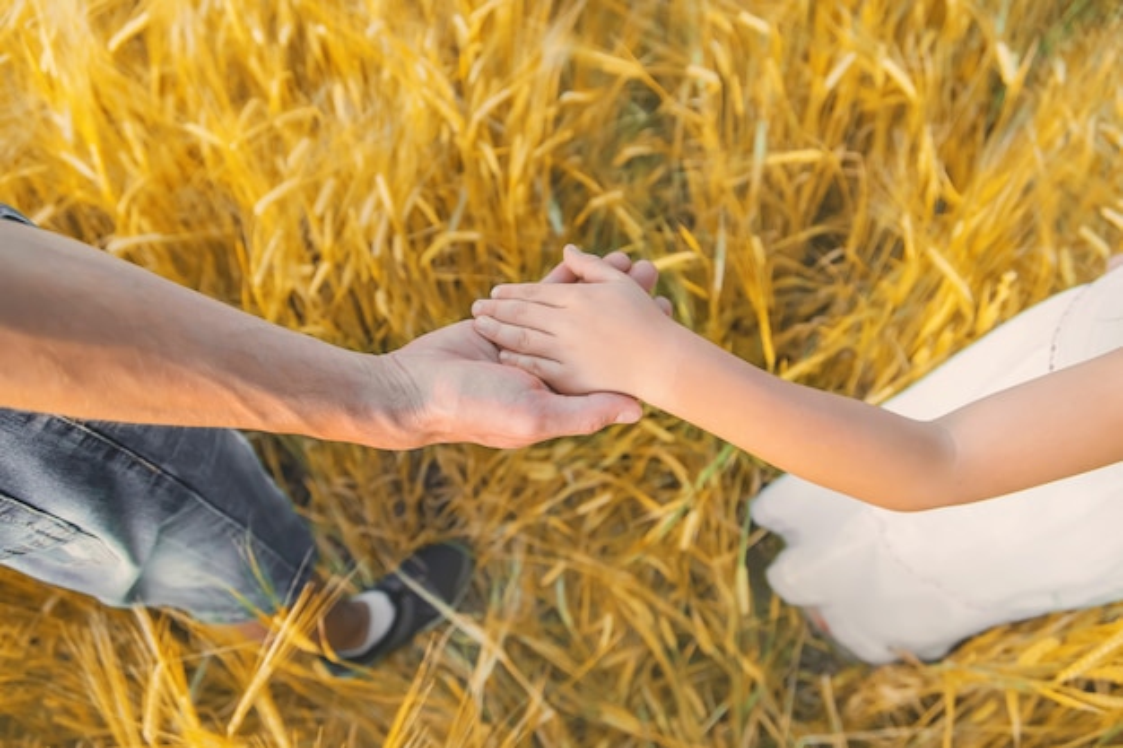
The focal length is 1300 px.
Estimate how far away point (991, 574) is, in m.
1.44
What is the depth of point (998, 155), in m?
1.74
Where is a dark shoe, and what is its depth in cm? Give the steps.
Pixel: (411, 605)
Edges: (343, 675), (465, 547)
Size in pixels = sqrt((465 - 343)^2 + (675 - 547)^2) = 177 px
True size ≈ 25.0 cm
Depth = focal length * true size / size in pixels = 1300 * 25.0 / 177 = 183.6 cm
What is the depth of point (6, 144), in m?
1.70
